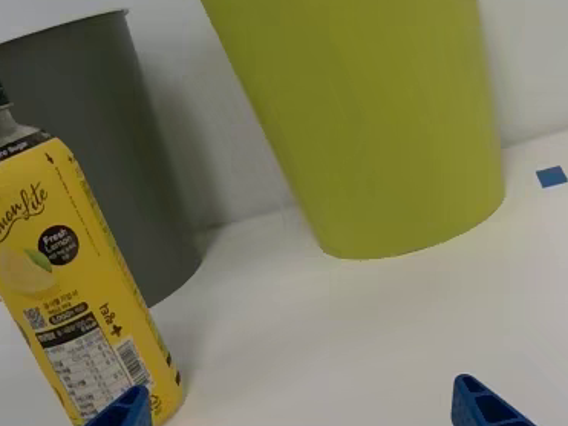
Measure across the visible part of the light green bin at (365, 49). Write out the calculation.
Real size ≈ 16.7 cm
Edges: (263, 125), (479, 27)
Size in pixels = √((479 − 263)² + (125 − 27)²) = 237 px
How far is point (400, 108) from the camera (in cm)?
39.5
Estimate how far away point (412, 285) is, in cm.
38.8
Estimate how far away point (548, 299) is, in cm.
32.3
